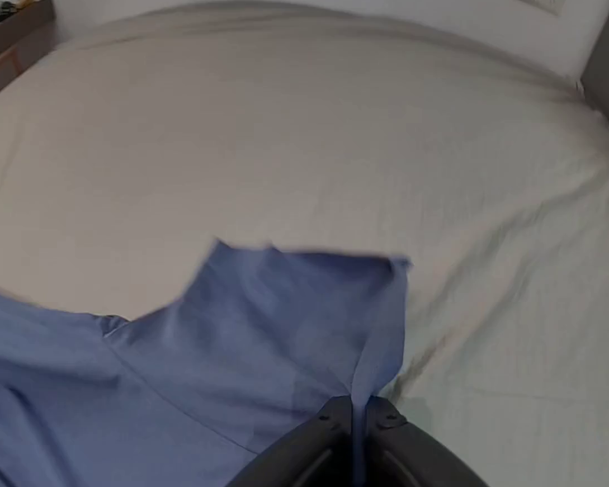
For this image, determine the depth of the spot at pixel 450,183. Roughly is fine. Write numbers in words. Thirty-five centimetres
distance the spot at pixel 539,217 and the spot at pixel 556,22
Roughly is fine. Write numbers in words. Ninety-three centimetres
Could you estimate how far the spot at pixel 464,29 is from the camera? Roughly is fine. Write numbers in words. Eighty centimetres
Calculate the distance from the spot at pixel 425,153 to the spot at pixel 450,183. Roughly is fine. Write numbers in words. Six centimetres
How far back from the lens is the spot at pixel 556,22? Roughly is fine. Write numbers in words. Sixty-four centimetres
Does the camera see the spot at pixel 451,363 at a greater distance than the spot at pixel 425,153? No
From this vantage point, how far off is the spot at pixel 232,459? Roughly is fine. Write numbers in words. Eighteen centimetres
